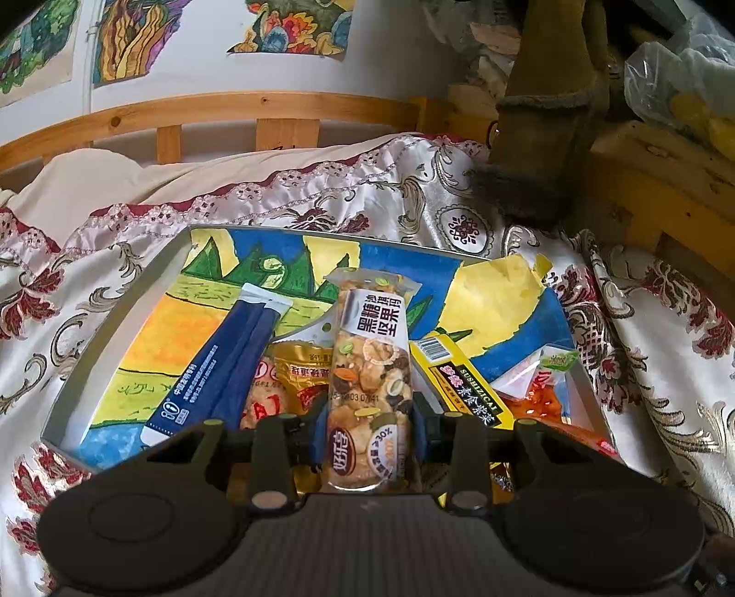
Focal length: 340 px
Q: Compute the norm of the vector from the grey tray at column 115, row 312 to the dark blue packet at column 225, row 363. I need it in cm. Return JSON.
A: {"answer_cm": 11.9}
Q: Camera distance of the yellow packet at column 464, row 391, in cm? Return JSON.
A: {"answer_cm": 19.2}
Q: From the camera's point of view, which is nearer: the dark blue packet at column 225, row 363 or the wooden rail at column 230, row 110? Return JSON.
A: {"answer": "dark blue packet"}
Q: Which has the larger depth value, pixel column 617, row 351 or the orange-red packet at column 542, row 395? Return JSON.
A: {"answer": "pixel column 617, row 351"}
